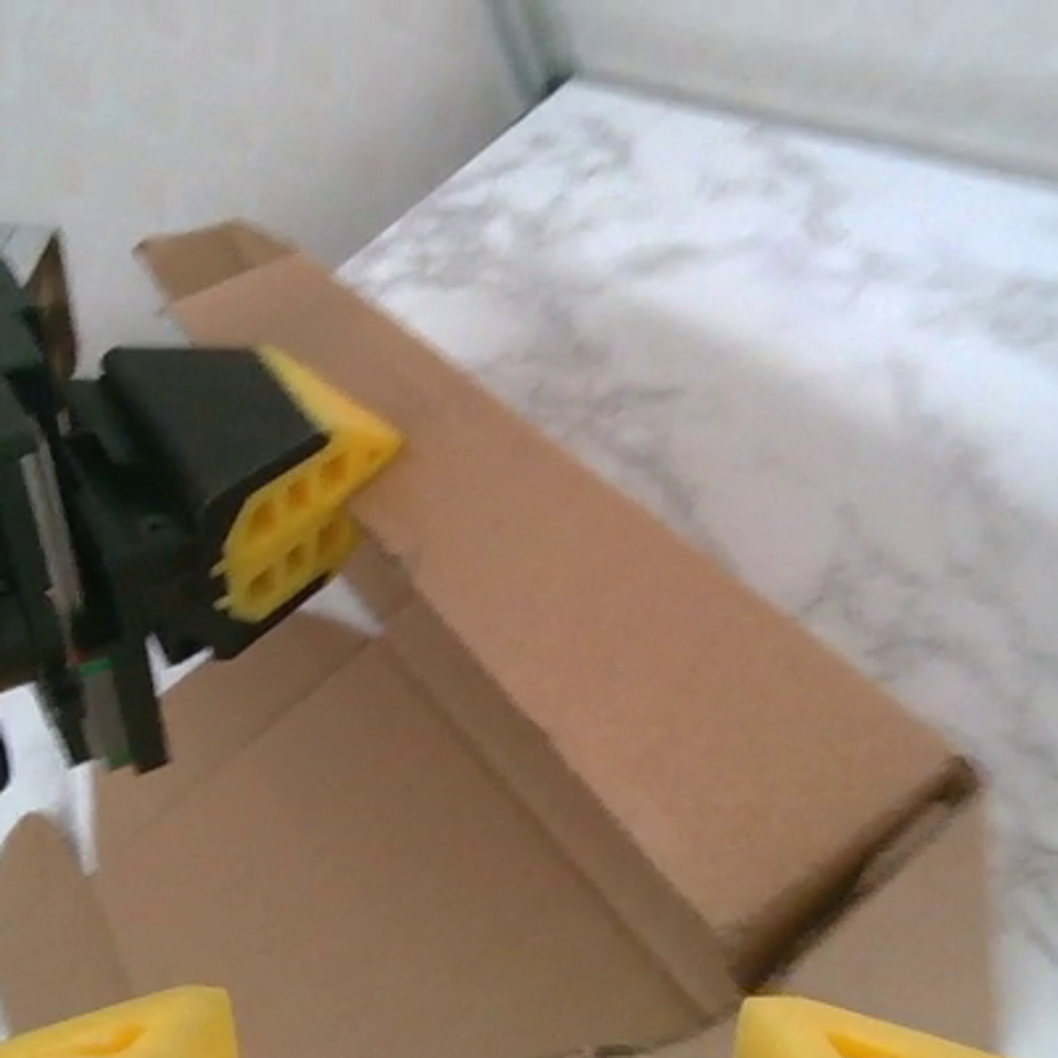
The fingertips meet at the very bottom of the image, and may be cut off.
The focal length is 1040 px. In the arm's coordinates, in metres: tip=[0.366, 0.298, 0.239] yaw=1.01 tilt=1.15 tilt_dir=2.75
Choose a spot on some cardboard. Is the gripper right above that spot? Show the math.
Cardboard: pixel (484, 850)
Going straight down, the gripper lands: below the picture
Gap right in the picture: about -0.085 m
Gap up in the picture: about 0.147 m
Picture right, in the arm's axes = (cos(yaw), sin(yaw)) = (cos(1.01), sin(1.01)) = (0.532, 0.847)
Picture up, in the arm's axes = (-sin(yaw), cos(yaw)) = (-0.847, 0.532)
Move = gap right * picture right + gap up * picture up = -0.085 * (0.532, 0.847) + 0.147 * (-0.847, 0.532) = (-0.170, 0.006) m
New position = tip + move = (0.366, 0.298) + (-0.170, 0.006) = (0.196, 0.304) m
Length of the move = sqrt((-0.170)^2 + 0.006^2) = 0.170 m
Lined up (within 0.02 m)? 0.170 >= 0.02, so no
